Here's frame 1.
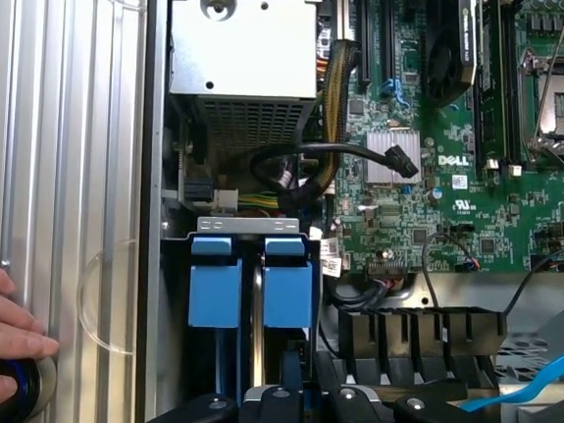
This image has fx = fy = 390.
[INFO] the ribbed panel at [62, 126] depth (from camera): 13 in
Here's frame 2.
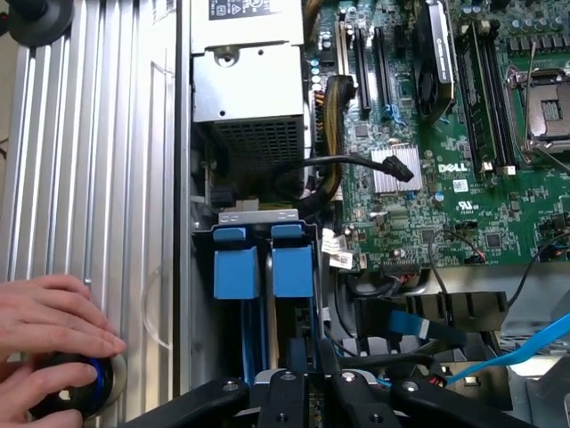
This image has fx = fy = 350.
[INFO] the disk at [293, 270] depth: 7 in
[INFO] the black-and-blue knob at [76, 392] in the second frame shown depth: 12 in
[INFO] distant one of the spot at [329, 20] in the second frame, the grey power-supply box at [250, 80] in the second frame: the spot at [329, 20] in the second frame
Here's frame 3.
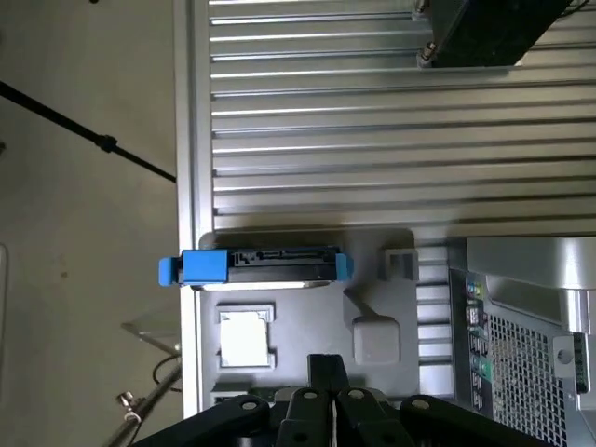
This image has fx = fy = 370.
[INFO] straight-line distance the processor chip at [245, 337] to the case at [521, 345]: 9 in
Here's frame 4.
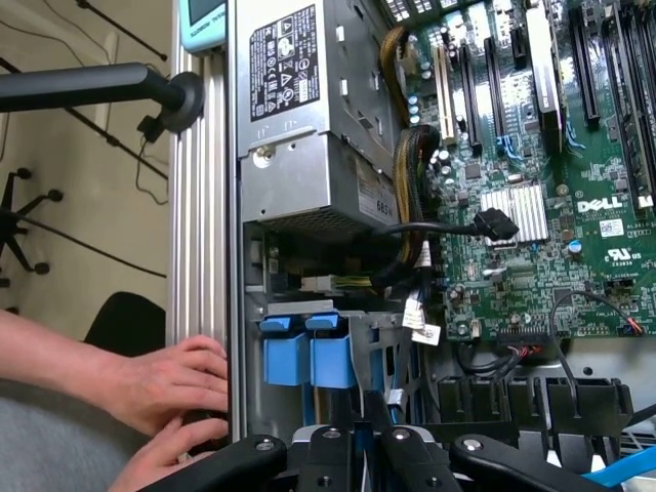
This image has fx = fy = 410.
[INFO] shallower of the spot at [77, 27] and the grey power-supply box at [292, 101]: the grey power-supply box at [292, 101]
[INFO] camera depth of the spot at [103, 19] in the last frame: 87 in
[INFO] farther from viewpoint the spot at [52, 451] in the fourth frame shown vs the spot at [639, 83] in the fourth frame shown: the spot at [52, 451] in the fourth frame shown
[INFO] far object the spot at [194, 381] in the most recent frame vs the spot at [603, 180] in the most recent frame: the spot at [194, 381] in the most recent frame
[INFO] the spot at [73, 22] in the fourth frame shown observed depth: 88 in
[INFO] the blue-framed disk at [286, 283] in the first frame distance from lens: 7 in
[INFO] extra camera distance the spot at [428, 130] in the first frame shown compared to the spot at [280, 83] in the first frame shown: 6 in
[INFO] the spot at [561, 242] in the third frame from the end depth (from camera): 12 in
